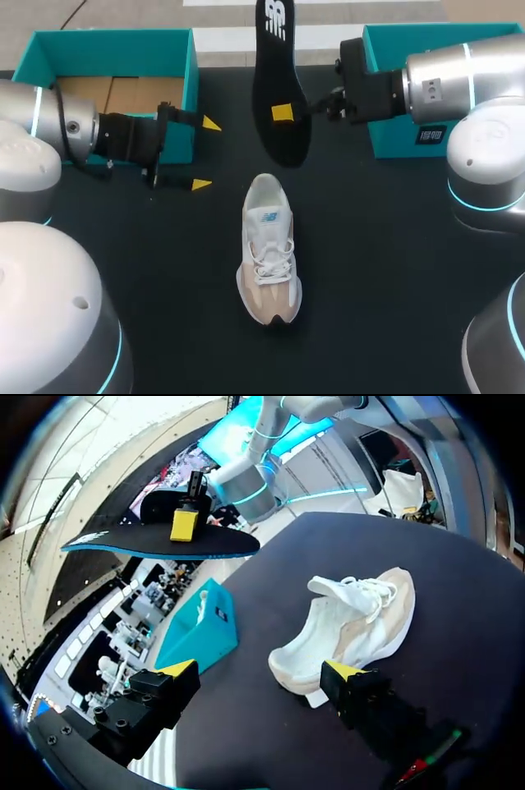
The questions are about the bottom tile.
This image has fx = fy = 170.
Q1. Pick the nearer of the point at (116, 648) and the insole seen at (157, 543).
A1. insole seen at (157, 543)

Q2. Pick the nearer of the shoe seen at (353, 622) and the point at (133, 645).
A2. shoe seen at (353, 622)

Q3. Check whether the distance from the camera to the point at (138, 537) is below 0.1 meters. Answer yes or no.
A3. No.

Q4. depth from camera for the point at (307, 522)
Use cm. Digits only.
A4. 82.9

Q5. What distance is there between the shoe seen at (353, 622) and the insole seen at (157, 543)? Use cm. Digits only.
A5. 23.1

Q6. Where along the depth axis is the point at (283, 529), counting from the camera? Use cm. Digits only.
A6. 101.1

